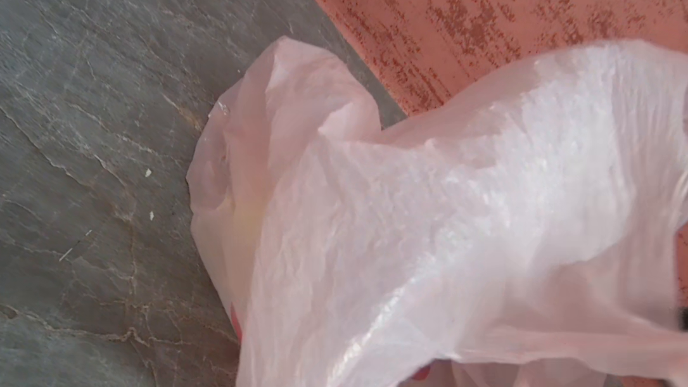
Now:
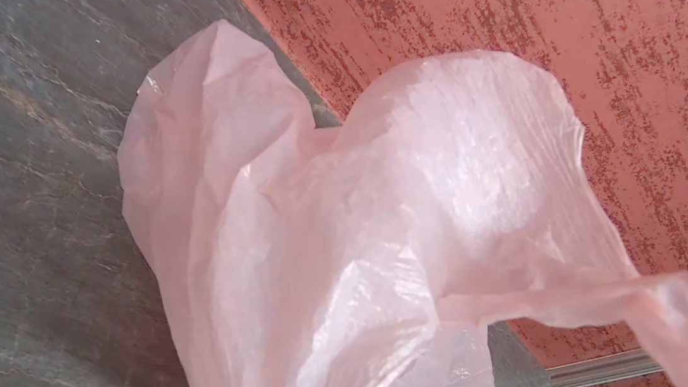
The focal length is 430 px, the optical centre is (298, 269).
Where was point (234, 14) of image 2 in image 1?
[336, 46]
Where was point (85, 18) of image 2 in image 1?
[230, 53]
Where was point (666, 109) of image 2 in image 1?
out of view
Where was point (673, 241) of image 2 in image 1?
out of view
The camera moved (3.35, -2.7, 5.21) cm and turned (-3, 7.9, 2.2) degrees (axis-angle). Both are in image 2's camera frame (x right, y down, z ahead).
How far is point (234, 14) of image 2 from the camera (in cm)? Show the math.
In image 1: (336, 46)
Lens distortion: small, but non-square pixels can throw off triangulation
Estimated depth: about 44.9 cm
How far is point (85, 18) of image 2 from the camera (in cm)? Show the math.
In image 1: (230, 53)
Lens distortion: small, but non-square pixels can throw off triangulation
Estimated depth: about 30.5 cm
